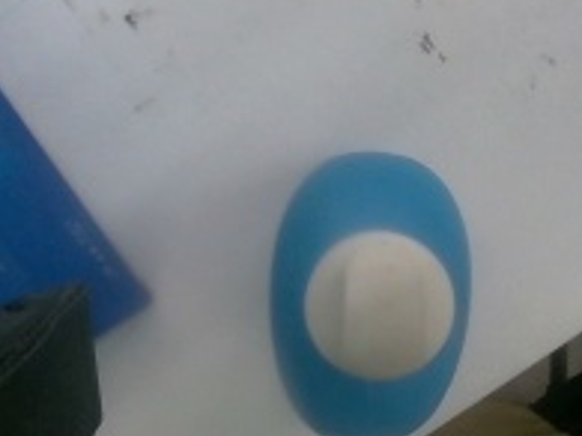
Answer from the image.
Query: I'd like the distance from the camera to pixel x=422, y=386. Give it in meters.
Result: 0.15 m
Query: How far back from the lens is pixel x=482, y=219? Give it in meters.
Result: 0.32 m
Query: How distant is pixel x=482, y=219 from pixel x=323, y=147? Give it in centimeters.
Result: 9 cm
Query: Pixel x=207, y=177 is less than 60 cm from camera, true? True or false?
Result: true
